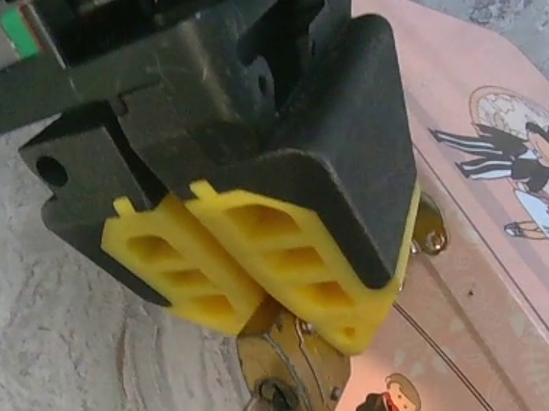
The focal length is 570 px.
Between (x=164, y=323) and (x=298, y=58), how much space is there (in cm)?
11.9

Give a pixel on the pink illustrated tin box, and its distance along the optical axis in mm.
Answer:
[545, 269], 165 mm

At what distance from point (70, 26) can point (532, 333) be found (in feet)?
0.408

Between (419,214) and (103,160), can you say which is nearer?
(103,160)

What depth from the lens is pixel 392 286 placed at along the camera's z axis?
0.336 ft

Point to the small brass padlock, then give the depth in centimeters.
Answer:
[295,385], 11.2 centimeters

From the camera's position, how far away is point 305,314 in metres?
0.113

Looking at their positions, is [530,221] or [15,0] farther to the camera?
[530,221]

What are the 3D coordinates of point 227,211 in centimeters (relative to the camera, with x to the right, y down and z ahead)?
(-0.7, 0.1, 8.9)

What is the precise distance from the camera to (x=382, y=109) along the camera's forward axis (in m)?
0.105

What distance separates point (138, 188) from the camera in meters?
0.090

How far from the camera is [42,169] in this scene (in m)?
0.095

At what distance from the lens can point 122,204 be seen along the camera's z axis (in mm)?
93

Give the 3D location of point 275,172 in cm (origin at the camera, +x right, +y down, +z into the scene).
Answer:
(0.0, -0.5, 8.0)

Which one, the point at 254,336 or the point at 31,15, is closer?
the point at 31,15

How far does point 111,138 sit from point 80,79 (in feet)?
0.039

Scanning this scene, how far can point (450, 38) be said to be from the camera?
0.265 meters

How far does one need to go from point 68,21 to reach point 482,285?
0.119 meters

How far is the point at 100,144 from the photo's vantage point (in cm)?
8.7
